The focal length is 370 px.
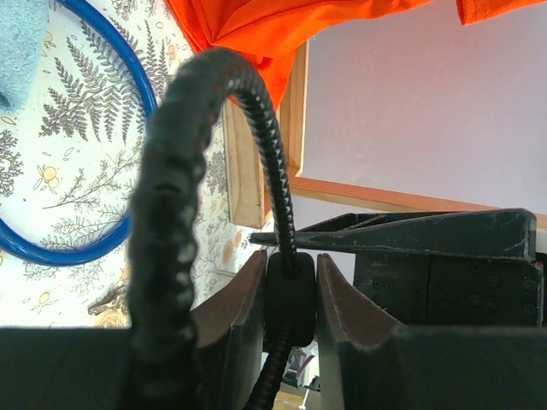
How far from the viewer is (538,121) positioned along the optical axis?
647 mm

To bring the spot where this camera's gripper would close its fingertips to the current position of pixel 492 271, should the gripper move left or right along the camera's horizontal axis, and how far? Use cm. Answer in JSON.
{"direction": "right", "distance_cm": 9.1}

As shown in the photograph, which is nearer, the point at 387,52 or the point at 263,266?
the point at 263,266

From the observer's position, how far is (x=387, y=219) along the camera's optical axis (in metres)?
0.203

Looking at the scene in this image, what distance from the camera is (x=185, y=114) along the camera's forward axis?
1.99 inches

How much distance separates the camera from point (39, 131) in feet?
0.844

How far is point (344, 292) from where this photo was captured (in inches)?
3.98

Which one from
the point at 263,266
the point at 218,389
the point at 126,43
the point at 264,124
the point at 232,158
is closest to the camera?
the point at 218,389

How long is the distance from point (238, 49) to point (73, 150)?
0.198 metres

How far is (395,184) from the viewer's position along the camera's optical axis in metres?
0.782

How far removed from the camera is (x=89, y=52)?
283mm

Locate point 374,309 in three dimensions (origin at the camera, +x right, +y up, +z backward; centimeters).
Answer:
(2.5, -2.6, -8.8)

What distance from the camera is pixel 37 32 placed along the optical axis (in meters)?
0.228

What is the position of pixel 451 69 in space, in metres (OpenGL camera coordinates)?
(0.331, 0.252, -0.661)

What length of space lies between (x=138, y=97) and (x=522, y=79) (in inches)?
25.69

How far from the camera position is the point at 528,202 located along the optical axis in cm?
70.7

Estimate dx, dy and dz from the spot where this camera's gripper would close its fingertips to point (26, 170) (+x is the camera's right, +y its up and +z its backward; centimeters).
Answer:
(-17.1, 4.3, -10.4)

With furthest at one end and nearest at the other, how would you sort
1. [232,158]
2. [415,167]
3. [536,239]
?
1. [415,167]
2. [232,158]
3. [536,239]

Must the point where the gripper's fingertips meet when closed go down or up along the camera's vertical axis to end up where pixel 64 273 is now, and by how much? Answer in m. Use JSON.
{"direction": "down", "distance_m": 0.034}

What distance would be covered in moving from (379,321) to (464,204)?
63.1 cm

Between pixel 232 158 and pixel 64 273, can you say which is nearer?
pixel 64 273

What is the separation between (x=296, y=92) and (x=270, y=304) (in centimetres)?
60.7

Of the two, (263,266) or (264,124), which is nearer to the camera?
(264,124)

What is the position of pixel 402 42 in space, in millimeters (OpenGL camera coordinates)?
(241, 303, -668)

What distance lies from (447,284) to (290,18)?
0.918ft

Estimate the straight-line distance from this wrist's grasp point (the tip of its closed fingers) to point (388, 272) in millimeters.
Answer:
65
